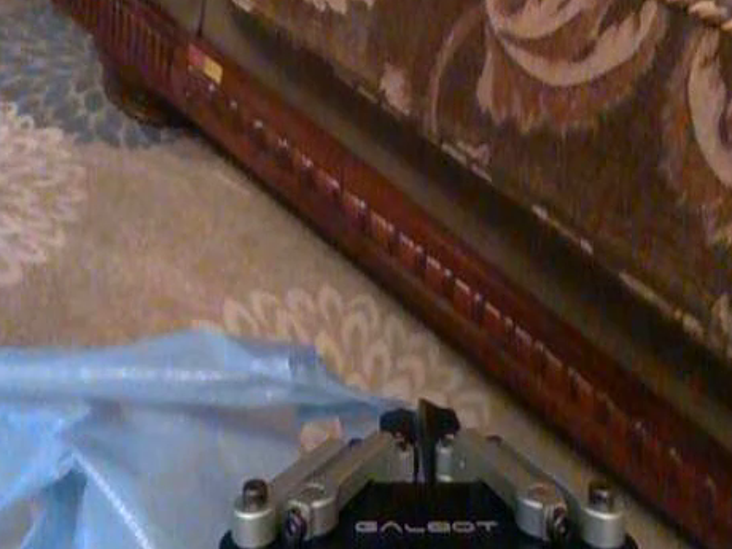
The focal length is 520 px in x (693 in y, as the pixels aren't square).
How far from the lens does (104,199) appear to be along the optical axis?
69.2 centimetres

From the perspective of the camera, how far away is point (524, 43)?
1.360 ft

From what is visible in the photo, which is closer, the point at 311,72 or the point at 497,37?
the point at 497,37

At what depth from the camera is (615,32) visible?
38.8 cm

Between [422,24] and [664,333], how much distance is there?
33.6 cm

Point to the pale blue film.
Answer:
(109, 449)

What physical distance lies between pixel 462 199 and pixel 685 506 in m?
0.344

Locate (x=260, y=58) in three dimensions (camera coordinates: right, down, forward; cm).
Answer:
(-13.2, -20.3, 64.5)

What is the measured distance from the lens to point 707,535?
1.790ft

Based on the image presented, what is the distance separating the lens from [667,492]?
21.74 inches

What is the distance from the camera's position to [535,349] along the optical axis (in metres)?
0.582

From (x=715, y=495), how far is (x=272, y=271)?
0.553m

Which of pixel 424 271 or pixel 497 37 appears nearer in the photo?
pixel 497 37

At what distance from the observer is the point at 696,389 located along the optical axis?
52.0cm

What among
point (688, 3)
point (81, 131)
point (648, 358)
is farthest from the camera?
point (81, 131)

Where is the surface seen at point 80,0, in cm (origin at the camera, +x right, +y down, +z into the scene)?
(-40.9, -29.4, 74.1)

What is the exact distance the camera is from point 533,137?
1.404ft

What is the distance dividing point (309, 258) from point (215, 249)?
13.0 cm
